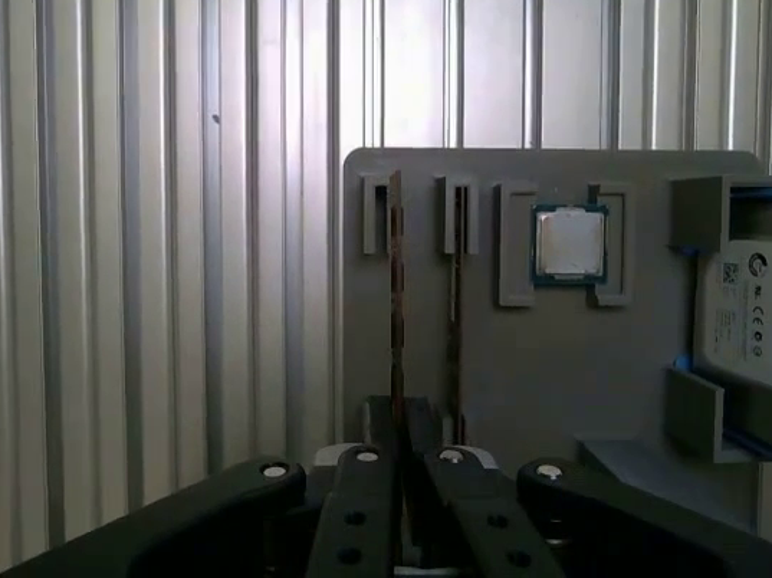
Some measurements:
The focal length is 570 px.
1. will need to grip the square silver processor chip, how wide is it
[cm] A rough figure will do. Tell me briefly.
About 3 cm.
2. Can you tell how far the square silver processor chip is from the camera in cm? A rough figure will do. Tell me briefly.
Depth: 26 cm.
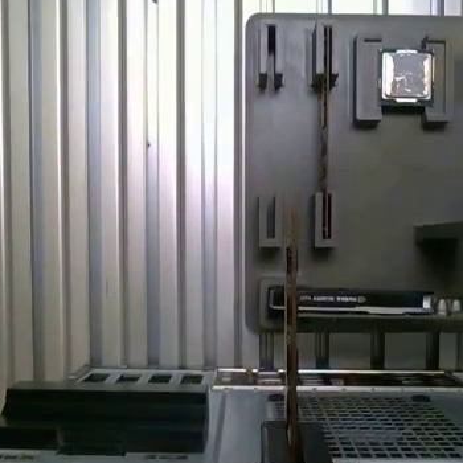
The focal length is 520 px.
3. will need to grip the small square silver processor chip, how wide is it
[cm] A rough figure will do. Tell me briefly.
About 3 cm.
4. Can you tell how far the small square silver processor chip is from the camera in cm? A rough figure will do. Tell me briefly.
Depth: 34 cm.
